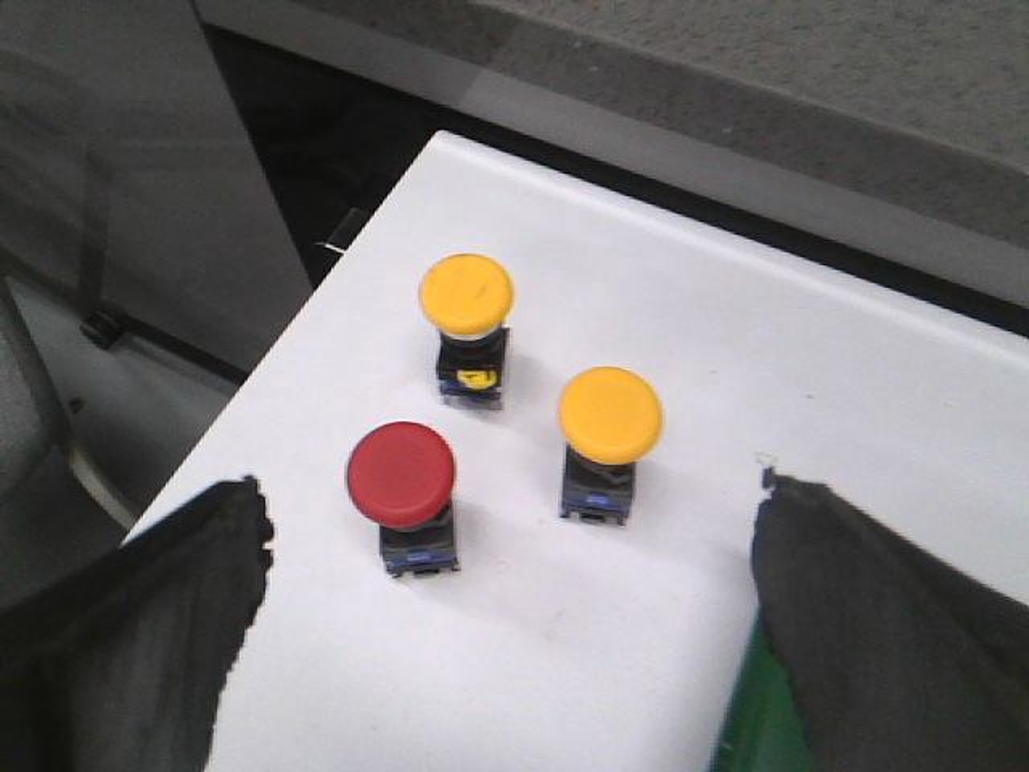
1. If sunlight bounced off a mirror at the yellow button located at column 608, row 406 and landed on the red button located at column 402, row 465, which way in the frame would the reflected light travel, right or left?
left
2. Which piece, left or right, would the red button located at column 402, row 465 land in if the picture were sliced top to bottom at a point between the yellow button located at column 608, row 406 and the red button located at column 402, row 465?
left
